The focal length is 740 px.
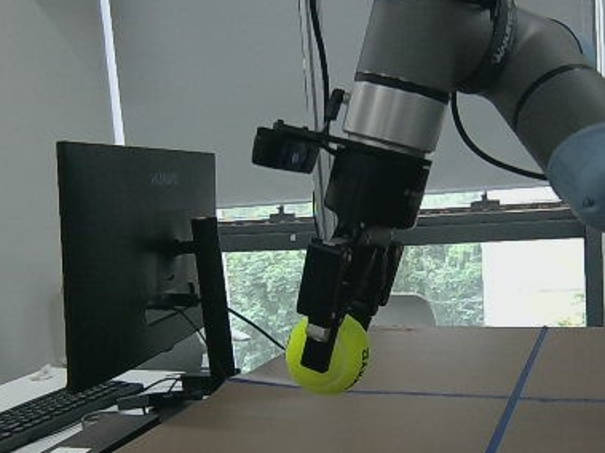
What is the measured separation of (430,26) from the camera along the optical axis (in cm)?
51.7

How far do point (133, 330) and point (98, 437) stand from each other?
6.24 inches

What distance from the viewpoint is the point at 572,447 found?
70.9 centimetres

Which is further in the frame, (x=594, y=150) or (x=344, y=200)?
(x=344, y=200)

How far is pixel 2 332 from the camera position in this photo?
2219 mm

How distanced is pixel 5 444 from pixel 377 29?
91.5 centimetres

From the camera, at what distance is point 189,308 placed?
4.047 feet

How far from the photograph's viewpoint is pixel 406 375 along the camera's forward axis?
1.002 m

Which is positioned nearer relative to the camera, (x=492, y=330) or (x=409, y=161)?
(x=409, y=161)

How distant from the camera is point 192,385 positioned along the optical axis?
135.4 centimetres

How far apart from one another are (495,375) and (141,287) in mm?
520

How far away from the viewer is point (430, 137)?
1.797 feet

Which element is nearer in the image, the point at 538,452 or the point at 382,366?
the point at 538,452

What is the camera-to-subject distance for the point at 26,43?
2.421 meters

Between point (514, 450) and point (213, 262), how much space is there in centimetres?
58.9

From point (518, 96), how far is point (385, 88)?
96 mm

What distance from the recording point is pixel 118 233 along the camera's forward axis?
1039 millimetres

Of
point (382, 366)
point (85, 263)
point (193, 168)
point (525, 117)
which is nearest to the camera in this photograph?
point (525, 117)

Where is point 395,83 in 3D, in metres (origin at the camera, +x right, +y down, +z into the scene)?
(0.066, -0.101, 0.530)

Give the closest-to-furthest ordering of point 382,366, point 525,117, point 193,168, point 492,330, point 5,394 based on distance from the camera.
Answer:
1. point 525,117
2. point 382,366
3. point 492,330
4. point 193,168
5. point 5,394

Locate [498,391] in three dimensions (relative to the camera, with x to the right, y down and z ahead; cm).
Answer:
(24.4, 20.5, 89.8)

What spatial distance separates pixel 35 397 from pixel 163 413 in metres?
0.427

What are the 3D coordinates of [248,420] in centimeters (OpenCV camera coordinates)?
(-6.4, 23.0, 87.1)
